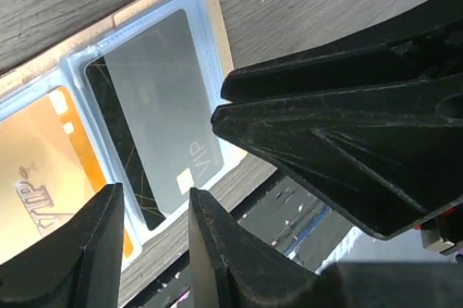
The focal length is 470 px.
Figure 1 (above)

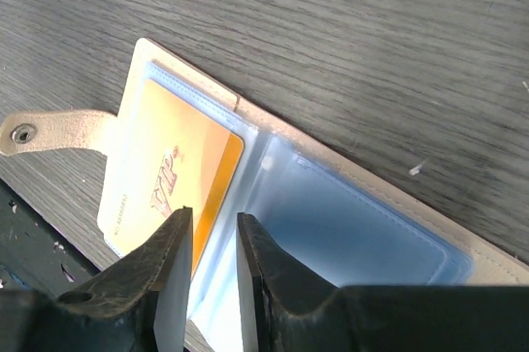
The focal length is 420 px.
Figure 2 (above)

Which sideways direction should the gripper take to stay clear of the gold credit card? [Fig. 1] right
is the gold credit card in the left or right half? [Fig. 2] left
